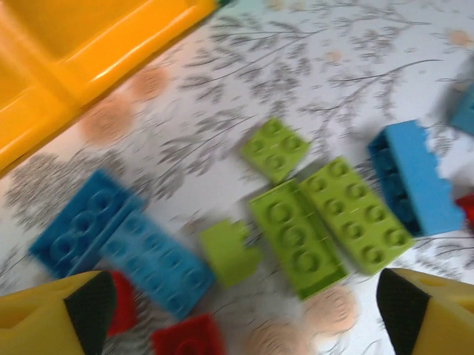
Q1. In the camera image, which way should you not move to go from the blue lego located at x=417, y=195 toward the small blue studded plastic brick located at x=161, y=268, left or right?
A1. right

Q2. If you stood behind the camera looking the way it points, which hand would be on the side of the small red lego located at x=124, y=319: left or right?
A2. left

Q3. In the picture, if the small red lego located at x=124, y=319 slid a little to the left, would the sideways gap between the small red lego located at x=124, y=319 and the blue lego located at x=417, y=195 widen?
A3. yes

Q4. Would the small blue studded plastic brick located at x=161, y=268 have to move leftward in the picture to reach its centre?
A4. no

